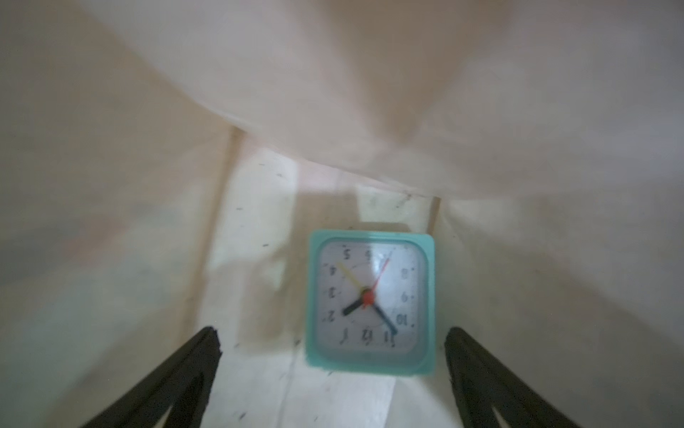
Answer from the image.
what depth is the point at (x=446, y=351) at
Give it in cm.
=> 9.7 cm.
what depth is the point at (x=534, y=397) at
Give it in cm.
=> 6.1 cm.
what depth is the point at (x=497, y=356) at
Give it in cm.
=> 11.6 cm.
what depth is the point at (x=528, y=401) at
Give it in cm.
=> 6.0 cm.
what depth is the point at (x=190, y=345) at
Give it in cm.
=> 8.2 cm.
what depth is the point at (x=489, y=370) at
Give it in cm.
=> 7.1 cm.
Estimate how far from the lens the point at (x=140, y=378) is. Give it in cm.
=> 15.2 cm.
